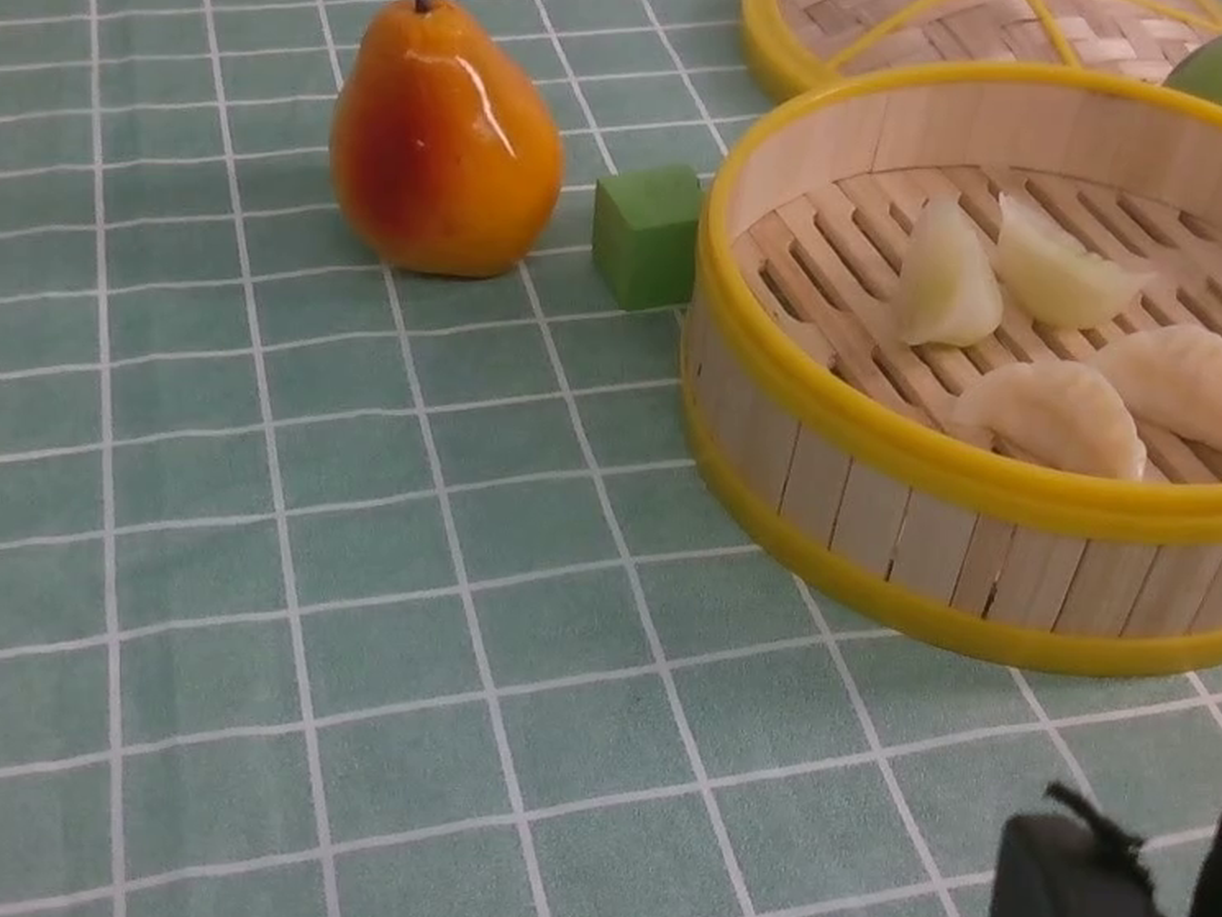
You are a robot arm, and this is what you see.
Would the pale dumpling at (1071,289) go between two walls 1.4 centimeters apart?
Answer:
Nope.
What is the real-world size of the pale dumpling at (1071,289) at its longest, in centimetres? Digits only.
Answer:
4.5
How far does the pale dumpling at (1071,289) lie from the point of view of this shot, in centimetres? Digits only.
Answer:
47.0
